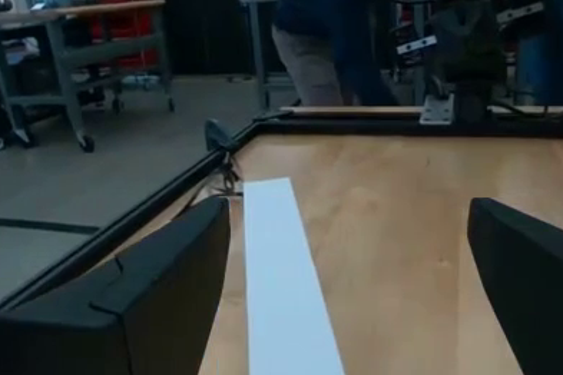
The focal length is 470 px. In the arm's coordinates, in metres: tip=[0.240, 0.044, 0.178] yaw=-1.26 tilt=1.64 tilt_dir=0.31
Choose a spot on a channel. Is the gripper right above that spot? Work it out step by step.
Channel: pixel (284, 278)
Where the gripper would land: below the image
Gap right in the image ≈ -0.038 m
Gap up in the image ≈ 0.181 m
Image right, in the arm's axes = (cos(yaw), sin(yaw)) = (cos(-1.26), sin(-1.26)) = (0.306, -0.952)
Image up, in the arm's axes = (-sin(yaw), cos(yaw)) = (0.952, 0.306)
Move = gap right × image right + gap up × image up = -0.038 × (0.306, -0.952) + 0.181 × (0.952, 0.306) = (0.161, 0.092) m
Target = tip + move = (0.240, 0.044) + (0.161, 0.092) = (0.401, 0.136) m
Length of the move = √(0.161² + 0.092²) = 0.185 m
Lined up (within 0.02 m)? 0.185 ≥ 0.02, so no
